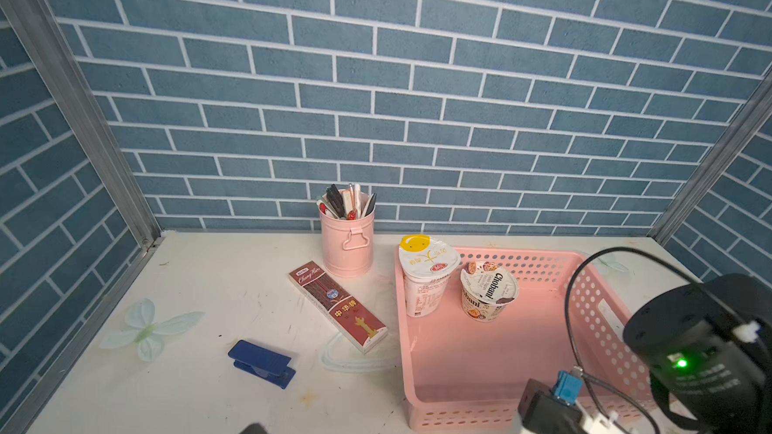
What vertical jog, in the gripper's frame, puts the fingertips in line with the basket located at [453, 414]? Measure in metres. The TCP, moving up or down in the gripper's own frame to center on the basket located at [453, 414], needs to go 0.202 metres down.
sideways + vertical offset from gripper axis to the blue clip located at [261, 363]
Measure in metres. You'd move 0.184 metres to the left and 0.185 metres down.
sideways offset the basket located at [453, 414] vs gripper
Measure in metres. It comes to 0.049 metres to the right.
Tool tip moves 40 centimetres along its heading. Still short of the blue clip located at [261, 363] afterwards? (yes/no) No.
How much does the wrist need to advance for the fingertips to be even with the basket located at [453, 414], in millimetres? Estimated 155 millimetres.
